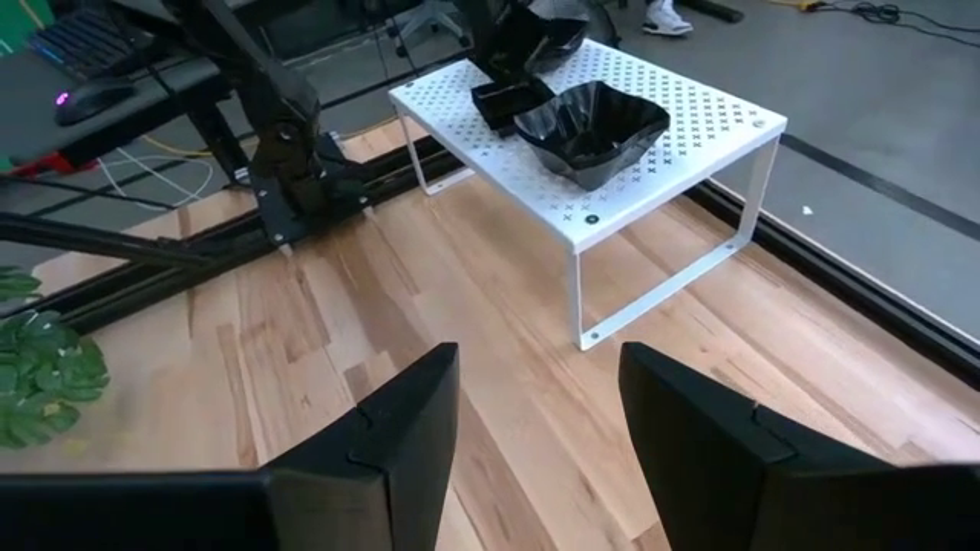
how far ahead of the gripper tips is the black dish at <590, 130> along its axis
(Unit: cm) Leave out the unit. 32.1
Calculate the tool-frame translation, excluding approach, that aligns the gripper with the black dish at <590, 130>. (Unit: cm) 6.1 right; 2.4 up
